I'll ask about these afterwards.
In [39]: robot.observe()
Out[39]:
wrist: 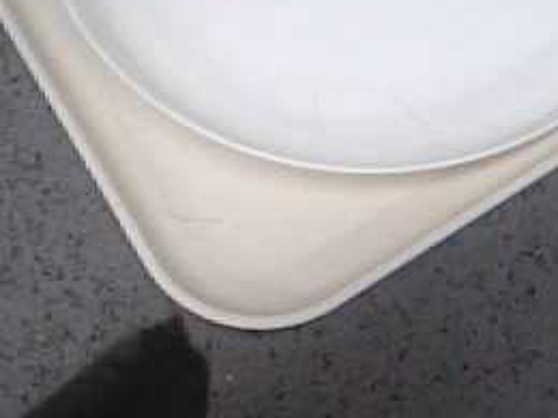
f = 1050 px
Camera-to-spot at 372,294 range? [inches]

Roughly 10.7 inches

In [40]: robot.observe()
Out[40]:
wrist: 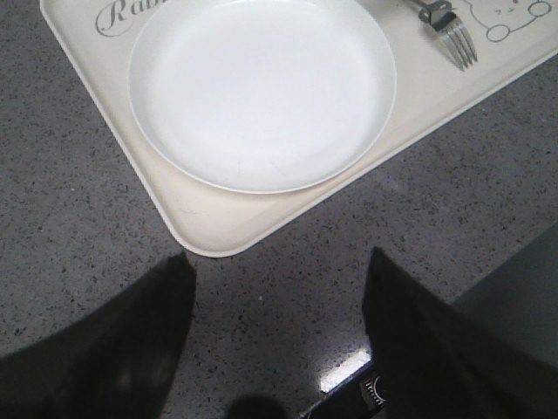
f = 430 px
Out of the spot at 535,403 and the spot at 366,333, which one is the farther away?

The spot at 366,333

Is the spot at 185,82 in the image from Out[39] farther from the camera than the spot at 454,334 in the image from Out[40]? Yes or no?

Yes

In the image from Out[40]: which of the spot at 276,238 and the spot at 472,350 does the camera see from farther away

The spot at 276,238

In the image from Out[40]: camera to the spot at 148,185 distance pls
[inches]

Roughly 10.8 inches

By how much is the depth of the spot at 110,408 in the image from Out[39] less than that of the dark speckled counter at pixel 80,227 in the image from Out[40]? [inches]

6.8 inches

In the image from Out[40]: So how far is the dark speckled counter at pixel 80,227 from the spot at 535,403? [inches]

Roughly 10.6 inches

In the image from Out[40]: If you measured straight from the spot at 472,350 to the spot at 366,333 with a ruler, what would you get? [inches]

Roughly 7.3 inches

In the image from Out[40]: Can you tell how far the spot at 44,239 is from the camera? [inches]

Roughly 10.7 inches

